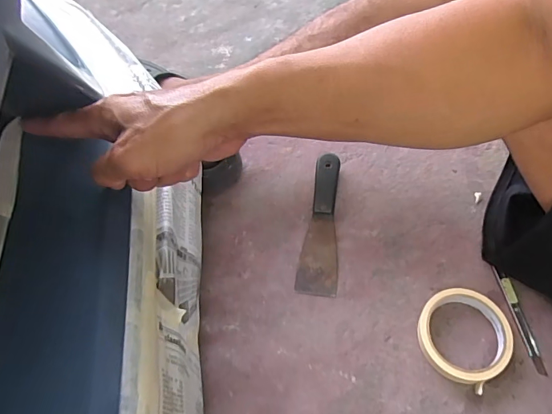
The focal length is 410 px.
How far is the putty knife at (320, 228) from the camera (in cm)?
54.2
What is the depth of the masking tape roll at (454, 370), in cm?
43.8
